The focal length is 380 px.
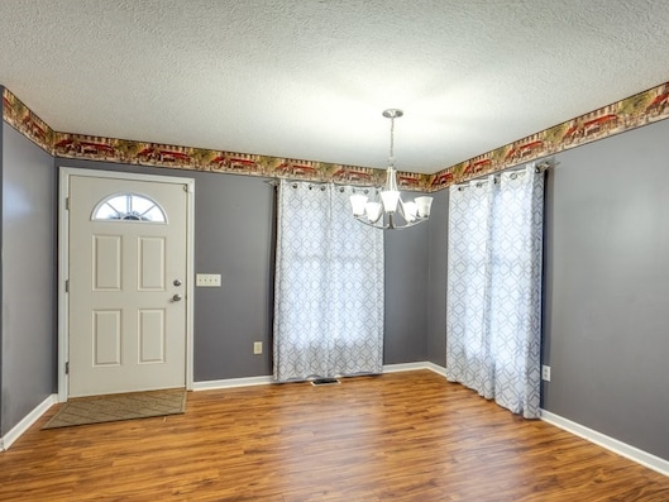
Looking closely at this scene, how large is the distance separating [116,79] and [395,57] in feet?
5.76

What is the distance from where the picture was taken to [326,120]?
311 cm

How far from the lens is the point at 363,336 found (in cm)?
443

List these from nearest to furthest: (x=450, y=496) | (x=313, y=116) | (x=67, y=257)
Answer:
(x=450, y=496) → (x=313, y=116) → (x=67, y=257)

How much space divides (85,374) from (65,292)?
79 centimetres

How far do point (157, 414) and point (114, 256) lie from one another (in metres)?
1.54

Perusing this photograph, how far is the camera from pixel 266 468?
7.95 feet

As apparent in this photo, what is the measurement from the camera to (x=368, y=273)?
4473 mm

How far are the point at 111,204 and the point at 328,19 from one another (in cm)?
297

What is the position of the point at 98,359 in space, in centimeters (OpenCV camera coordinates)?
(-223, 104, 377)

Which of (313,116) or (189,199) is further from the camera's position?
(189,199)

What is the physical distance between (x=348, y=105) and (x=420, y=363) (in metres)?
3.33

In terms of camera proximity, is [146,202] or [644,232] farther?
[146,202]

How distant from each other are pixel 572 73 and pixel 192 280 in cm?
364

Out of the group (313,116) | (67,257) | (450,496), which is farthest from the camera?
(67,257)

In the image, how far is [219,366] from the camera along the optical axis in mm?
4067

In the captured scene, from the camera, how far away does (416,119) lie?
9.84 feet

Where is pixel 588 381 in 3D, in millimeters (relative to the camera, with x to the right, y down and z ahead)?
(1943, 996, 2760)

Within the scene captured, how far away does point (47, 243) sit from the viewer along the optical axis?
11.7 ft

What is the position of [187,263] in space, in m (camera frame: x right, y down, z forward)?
(-1.47, 0.13, 3.99)

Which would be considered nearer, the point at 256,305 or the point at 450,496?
the point at 450,496

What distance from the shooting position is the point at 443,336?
4507 mm

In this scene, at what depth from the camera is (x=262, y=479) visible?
7.53 ft
